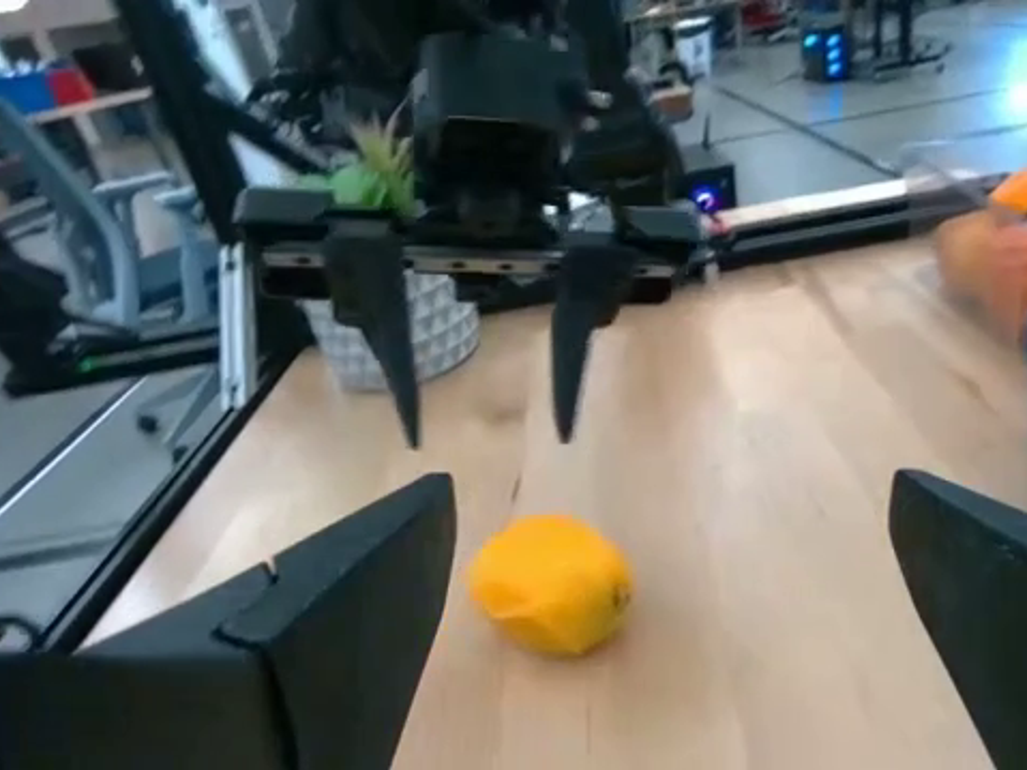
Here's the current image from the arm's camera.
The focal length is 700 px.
**Question:** Find the true width of the yellow fruit located at <549, 586>.
**Answer:** 6.4 cm

**Question:** What's the depth to the yellow fruit located at <549, 586>?
**Answer:** 28.6 cm

